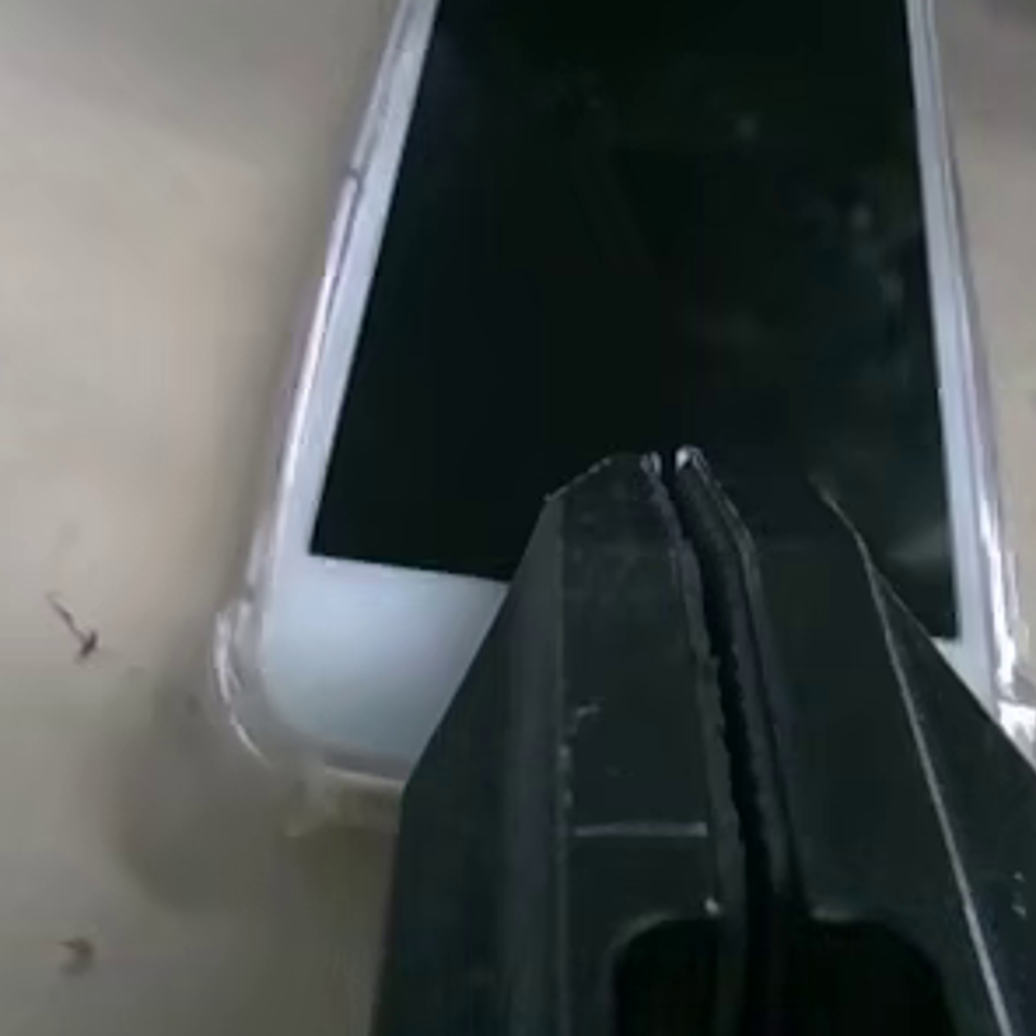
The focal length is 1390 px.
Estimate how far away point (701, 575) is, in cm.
8.0
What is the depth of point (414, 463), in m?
0.11
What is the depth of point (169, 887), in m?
0.09
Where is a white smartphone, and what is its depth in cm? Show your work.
Pixel: (670, 288)
Edge pixels: (303, 341), (971, 308)
Size in the image = √((971 − 303)² + (341 − 308)²) = 669 px
True size ≈ 6.2 cm
Distance from the camera = focal length × true size ÷ size in the image = 1390 × 6.2 ÷ 669 = 12.9 cm
